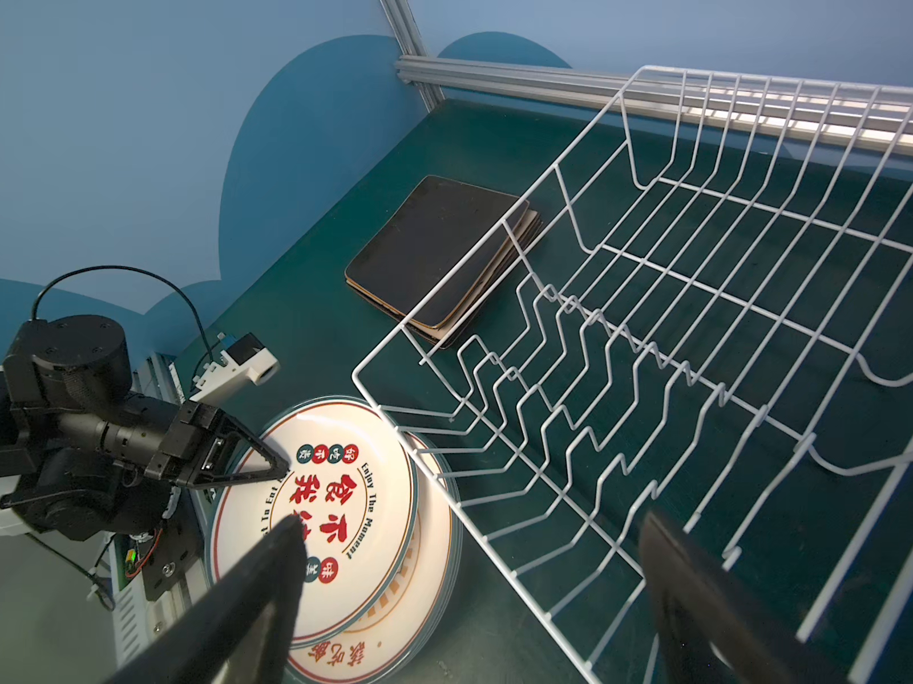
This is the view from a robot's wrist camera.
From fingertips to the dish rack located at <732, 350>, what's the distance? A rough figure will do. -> 13 in
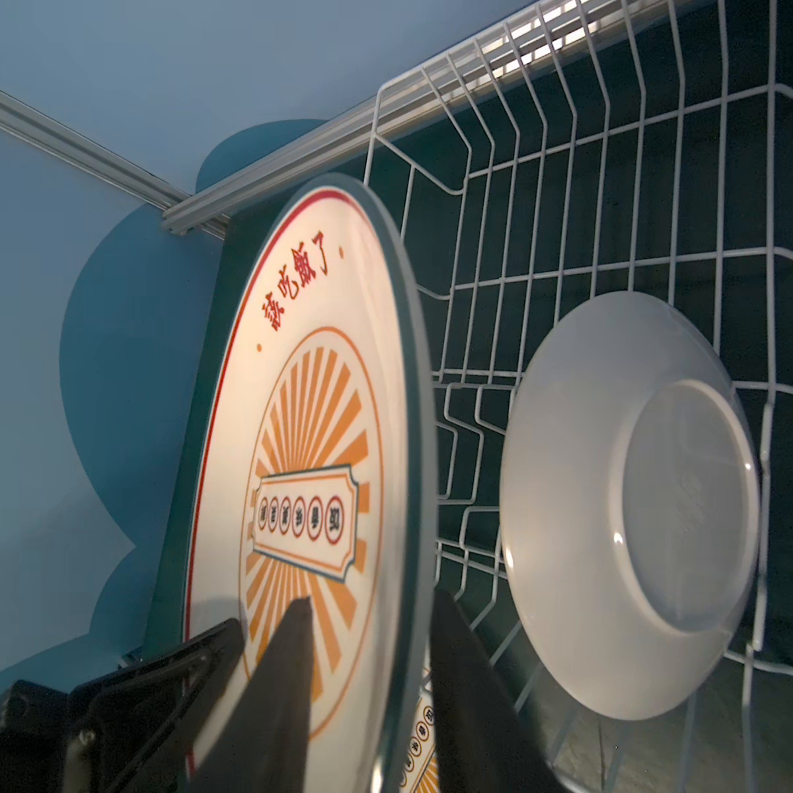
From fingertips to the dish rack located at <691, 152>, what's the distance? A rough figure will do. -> 15 in
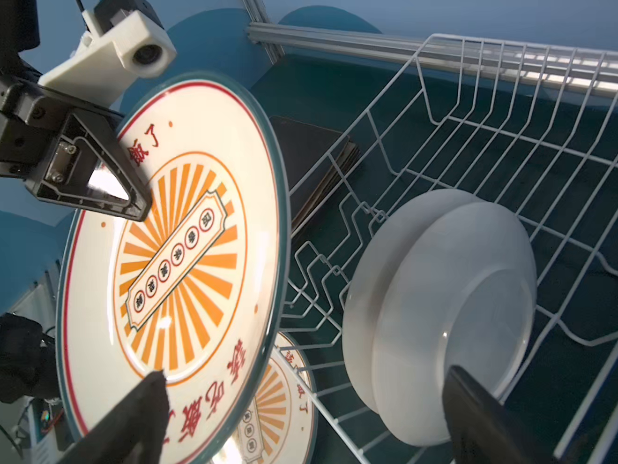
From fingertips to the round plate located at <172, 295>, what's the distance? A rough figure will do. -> 4 in
